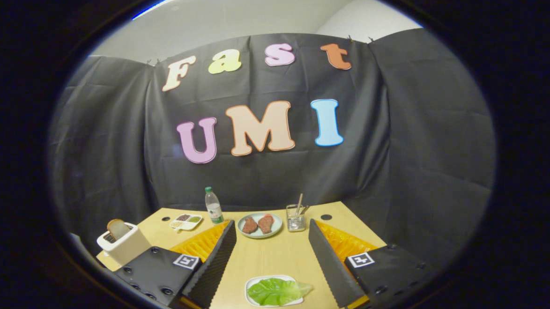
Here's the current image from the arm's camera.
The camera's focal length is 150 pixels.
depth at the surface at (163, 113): 84.0 cm
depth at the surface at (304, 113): 83.3 cm
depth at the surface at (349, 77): 79.5 cm
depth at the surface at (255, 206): 89.9 cm
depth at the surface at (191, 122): 85.0 cm
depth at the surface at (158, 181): 85.1 cm
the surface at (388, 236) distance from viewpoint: 73.4 cm
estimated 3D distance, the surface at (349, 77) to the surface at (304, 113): 43.9 cm
